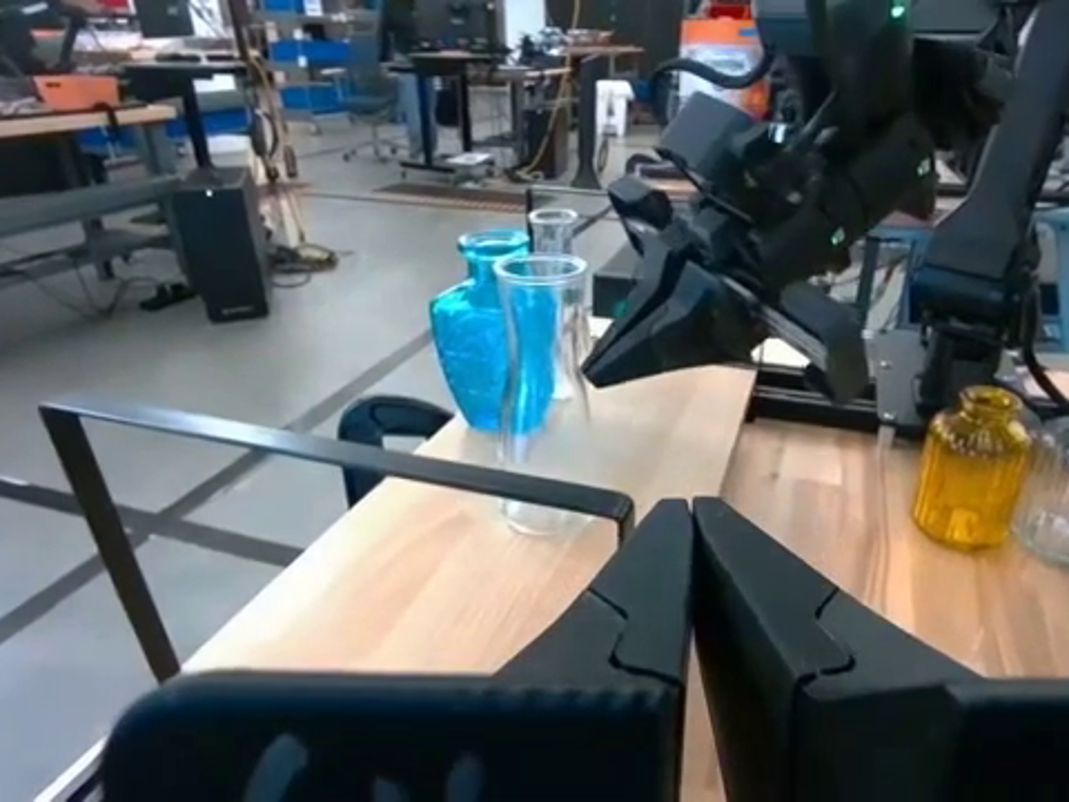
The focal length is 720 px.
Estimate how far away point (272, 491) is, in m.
2.010
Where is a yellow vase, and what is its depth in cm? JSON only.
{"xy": [978, 442], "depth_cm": 44.1}
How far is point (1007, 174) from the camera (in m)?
0.508
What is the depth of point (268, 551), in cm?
177.4
